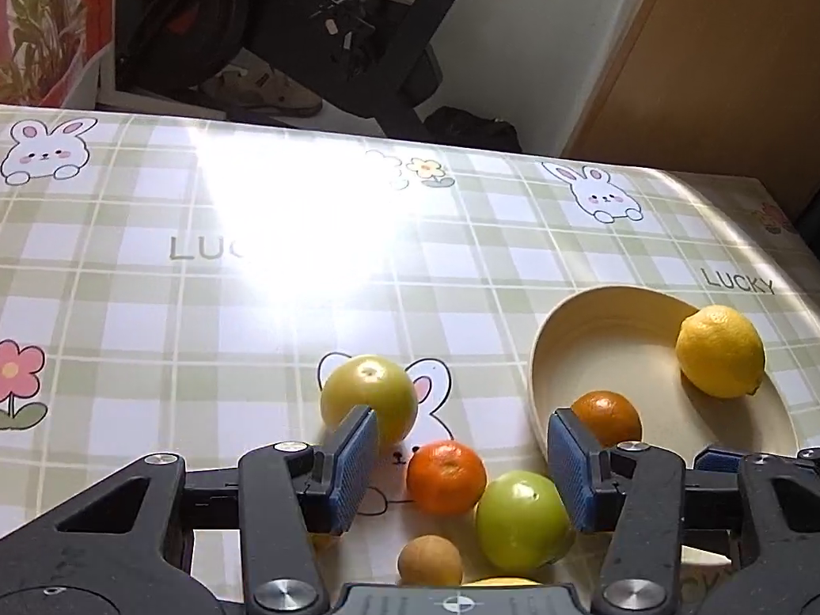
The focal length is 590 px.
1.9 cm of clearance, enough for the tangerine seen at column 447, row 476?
No
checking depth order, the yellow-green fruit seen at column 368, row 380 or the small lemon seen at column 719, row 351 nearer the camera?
The yellow-green fruit
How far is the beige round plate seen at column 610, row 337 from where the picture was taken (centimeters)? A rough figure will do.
37 cm
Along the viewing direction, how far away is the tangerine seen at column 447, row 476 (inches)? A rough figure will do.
10 in
